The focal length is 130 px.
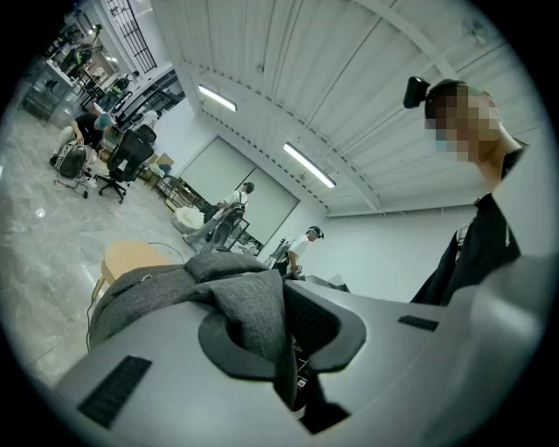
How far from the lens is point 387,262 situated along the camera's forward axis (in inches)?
62.45

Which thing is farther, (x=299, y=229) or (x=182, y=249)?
(x=299, y=229)

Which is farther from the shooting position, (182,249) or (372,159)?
(182,249)

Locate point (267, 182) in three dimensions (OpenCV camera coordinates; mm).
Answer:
(-326, -1117, 3881)

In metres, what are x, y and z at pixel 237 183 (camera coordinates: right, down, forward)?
(-1.208, -1.057, 3.686)

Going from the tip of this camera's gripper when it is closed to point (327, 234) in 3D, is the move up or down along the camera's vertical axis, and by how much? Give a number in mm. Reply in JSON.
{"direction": "down", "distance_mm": 345}

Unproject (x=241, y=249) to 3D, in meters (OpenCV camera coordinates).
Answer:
(-0.974, 0.777, 3.353)

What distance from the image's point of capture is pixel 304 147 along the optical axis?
2375 millimetres

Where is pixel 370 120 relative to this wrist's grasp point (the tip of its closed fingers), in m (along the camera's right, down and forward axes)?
(1.087, -1.241, 1.038)

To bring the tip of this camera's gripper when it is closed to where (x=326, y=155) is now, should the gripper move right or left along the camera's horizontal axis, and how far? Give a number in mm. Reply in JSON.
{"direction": "right", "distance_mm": 773}

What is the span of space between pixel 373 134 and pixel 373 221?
1.644 m

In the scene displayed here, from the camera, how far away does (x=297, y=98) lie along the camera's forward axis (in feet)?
4.894

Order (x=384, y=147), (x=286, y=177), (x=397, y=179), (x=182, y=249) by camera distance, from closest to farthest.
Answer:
(x=384, y=147) → (x=397, y=179) → (x=182, y=249) → (x=286, y=177)

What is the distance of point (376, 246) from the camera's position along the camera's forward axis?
1.937 m

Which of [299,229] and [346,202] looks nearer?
[346,202]

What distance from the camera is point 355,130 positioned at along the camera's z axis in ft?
4.637

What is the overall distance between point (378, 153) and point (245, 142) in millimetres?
3472

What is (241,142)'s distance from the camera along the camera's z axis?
355.4 centimetres

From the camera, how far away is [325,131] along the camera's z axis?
175.3 cm

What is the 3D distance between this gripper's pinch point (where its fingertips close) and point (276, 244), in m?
3.697

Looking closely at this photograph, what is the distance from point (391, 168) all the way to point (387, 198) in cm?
69.8

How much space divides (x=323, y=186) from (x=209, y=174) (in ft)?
10.567

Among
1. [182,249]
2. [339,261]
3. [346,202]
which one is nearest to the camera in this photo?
[182,249]

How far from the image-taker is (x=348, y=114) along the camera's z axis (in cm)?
128.1

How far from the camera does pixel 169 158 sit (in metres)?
3.032

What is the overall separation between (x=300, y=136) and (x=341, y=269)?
2.494m

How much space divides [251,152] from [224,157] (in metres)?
0.813
